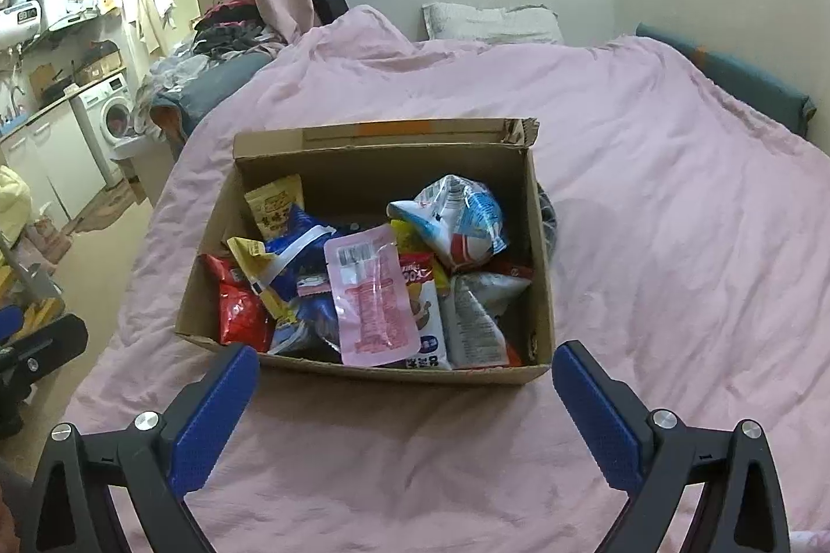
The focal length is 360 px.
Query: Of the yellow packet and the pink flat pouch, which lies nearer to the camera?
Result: pink flat pouch
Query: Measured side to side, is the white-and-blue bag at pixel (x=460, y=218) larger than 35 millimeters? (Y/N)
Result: Y
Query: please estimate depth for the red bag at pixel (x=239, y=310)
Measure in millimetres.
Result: 257
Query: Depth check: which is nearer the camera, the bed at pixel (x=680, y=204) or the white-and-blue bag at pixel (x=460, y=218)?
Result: white-and-blue bag
